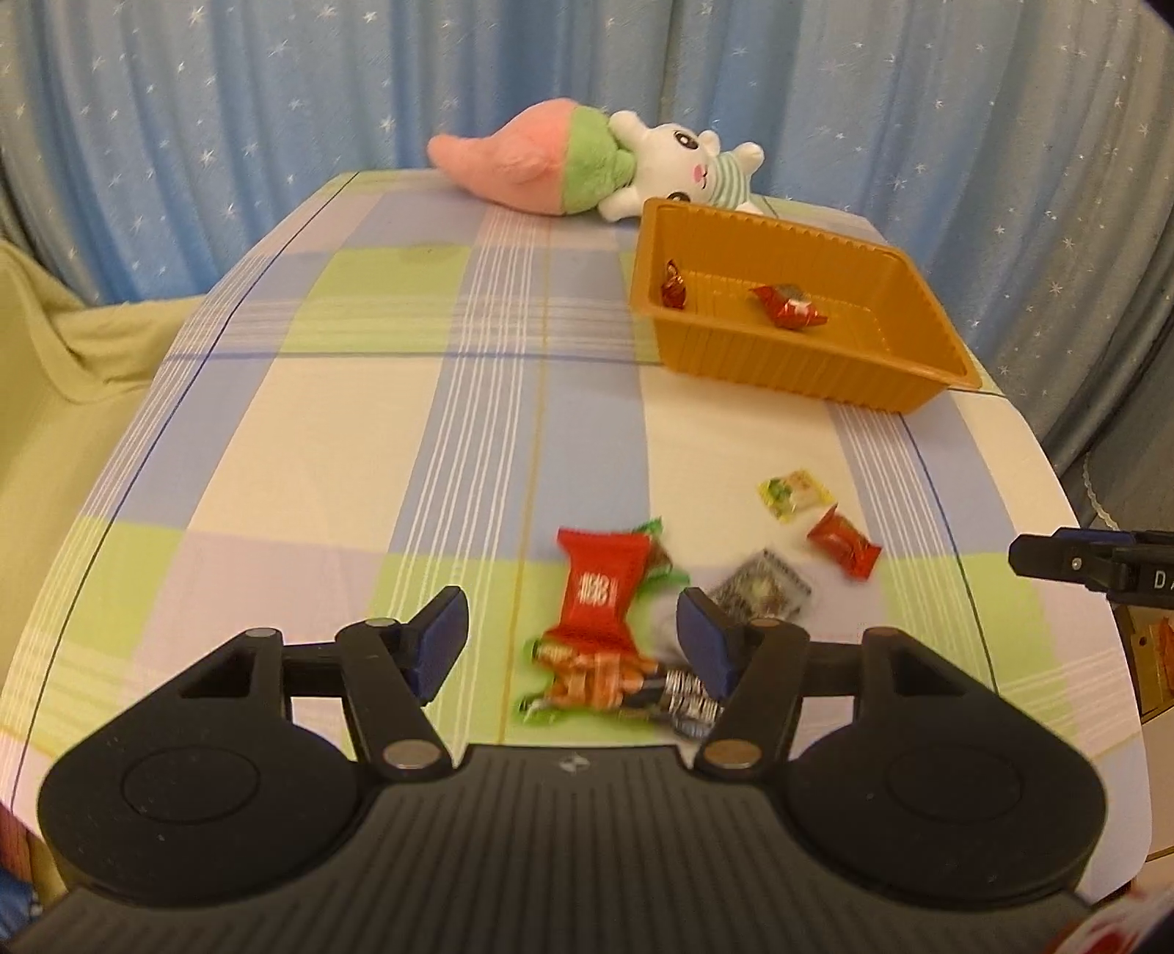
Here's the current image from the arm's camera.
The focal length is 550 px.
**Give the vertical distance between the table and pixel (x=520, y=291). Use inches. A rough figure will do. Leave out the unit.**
0

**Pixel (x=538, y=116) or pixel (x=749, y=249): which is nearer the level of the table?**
pixel (x=749, y=249)

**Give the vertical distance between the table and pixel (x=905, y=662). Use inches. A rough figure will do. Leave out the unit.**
7

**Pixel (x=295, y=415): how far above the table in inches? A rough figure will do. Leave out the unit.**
0

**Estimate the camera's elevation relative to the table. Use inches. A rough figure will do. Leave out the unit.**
10

